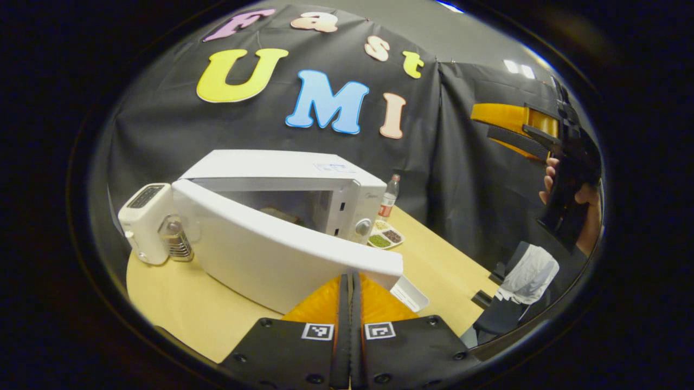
Is point <452, 230> or is point <293, 176> the farther one from the camera?
Answer: point <452, 230>
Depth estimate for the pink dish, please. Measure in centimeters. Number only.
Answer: Not in the image.
Give the pixel coordinates of the sectioned dish.
Answer: <384, 236>
